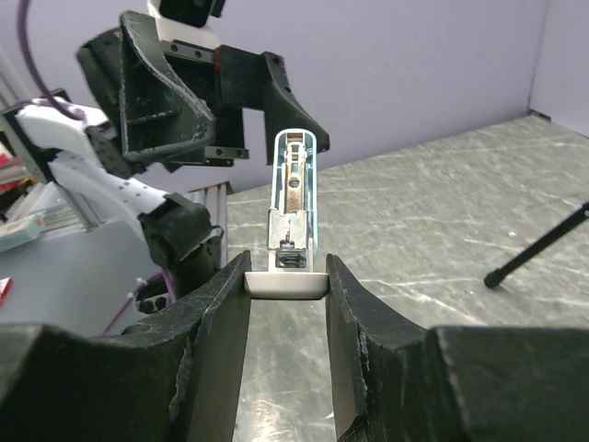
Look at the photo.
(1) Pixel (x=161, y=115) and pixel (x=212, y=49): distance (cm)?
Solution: 10.3 cm
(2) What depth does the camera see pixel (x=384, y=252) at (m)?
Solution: 0.552 m
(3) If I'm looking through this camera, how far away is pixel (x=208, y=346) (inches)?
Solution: 3.1 in
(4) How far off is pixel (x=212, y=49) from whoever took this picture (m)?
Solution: 0.304 m
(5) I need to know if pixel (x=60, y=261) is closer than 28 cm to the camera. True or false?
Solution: false
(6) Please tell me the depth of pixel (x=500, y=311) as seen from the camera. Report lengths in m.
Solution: 0.436 m
